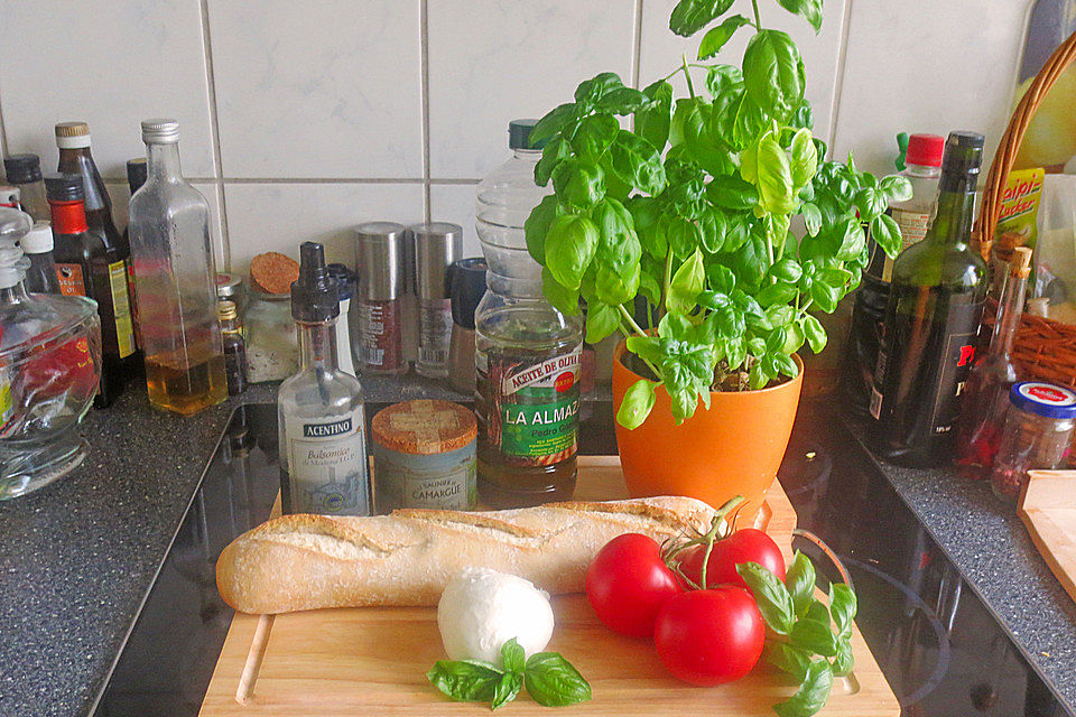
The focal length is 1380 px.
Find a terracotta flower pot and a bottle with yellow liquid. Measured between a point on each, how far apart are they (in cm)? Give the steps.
Terracotta flower pot: at (707, 443), depth ~ 99.5 cm
Bottle with yellow liquid: at (175, 281), depth ~ 119.2 cm
Gap in the image plane ~ 45.4 cm
Depth gap = 119.2 - 99.5 = 19.7 cm
Straight-line distance = sqrt(gap in the image plane**2 + depth gap**2) = sqrt(45.4**2 + 19.7**2) = 49.5 cm
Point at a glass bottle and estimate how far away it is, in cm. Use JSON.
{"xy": [521, 348], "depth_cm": 104.7}
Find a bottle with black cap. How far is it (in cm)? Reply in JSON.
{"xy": [931, 320], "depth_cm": 111.0}
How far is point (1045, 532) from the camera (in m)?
1.056
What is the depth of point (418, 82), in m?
1.237
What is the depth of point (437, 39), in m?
1.224
